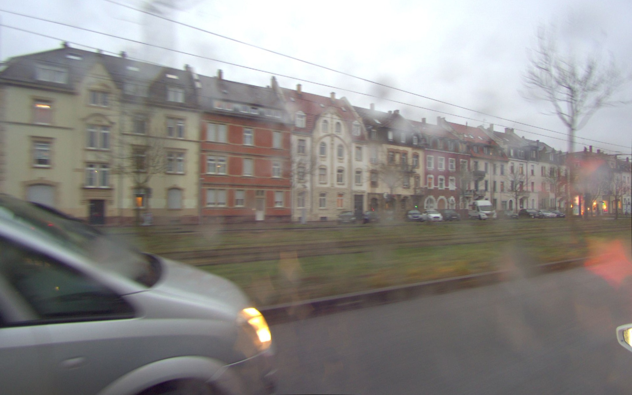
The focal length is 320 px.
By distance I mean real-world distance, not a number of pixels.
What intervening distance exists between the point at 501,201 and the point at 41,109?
7047cm

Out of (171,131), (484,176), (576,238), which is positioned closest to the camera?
(576,238)

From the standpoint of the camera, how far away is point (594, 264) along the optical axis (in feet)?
26.4

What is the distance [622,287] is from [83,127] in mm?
37484

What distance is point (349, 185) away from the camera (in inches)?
1785

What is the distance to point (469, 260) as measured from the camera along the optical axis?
7688 mm

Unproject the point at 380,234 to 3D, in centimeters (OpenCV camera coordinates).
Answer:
(312, 170, 1636)

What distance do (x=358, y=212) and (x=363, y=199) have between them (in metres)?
1.98

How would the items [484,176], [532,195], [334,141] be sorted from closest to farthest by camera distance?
[334,141] → [484,176] → [532,195]

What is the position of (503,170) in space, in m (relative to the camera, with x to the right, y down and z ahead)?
(37.29, -5.80, 65.42)

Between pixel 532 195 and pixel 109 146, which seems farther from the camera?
pixel 532 195

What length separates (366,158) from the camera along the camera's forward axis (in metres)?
47.2

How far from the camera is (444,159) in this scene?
56.1m

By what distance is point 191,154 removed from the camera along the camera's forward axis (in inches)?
1374

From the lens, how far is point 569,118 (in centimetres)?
1146

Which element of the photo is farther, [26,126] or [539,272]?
[26,126]

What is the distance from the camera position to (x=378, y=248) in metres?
11.3

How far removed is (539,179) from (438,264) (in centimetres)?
7952

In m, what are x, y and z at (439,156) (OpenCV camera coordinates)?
(20.91, -7.11, 55.73)

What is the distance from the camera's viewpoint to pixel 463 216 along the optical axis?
43.7 m

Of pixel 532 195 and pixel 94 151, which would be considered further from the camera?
pixel 532 195

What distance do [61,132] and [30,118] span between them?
7.48ft

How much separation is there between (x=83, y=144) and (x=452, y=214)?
40.2 meters
